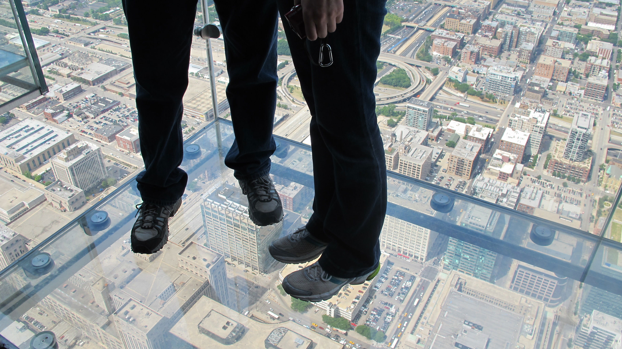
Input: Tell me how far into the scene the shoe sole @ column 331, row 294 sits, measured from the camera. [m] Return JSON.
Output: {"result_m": 1.608}
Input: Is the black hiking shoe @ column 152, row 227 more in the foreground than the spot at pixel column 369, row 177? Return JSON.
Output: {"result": false}
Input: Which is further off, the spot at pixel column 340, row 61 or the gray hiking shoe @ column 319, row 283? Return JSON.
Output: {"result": "gray hiking shoe @ column 319, row 283"}
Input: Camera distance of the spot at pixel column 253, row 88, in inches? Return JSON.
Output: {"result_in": 66.9}
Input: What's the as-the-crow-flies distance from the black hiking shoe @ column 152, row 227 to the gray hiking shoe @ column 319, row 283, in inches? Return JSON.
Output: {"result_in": 22.1}
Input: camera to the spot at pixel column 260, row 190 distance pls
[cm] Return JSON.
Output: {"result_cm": 180.4}
